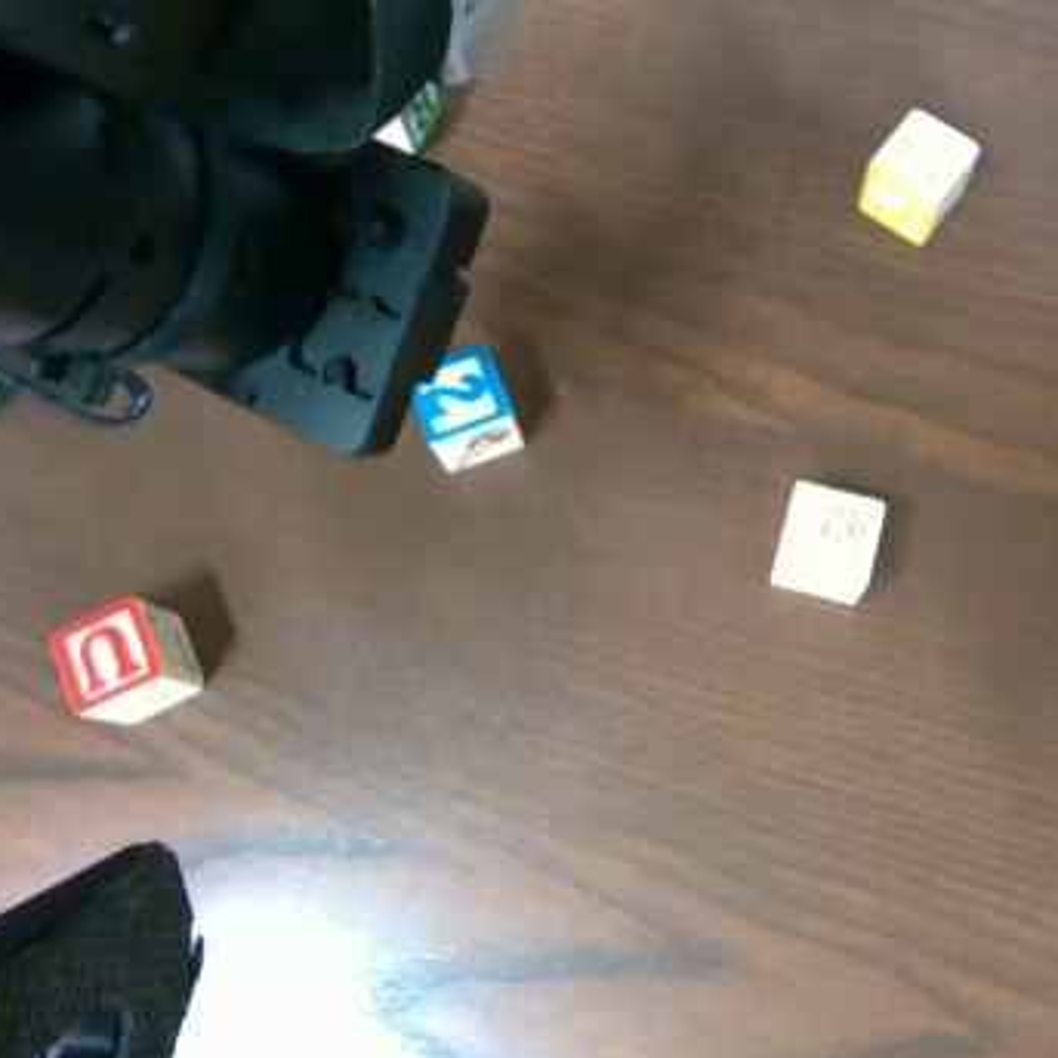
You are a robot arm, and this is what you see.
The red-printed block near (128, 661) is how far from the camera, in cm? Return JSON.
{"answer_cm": 32.0}
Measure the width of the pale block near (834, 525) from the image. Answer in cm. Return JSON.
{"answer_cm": 3.0}
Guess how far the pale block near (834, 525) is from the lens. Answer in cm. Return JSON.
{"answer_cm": 32.5}
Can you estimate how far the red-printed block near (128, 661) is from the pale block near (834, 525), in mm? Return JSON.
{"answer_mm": 231}
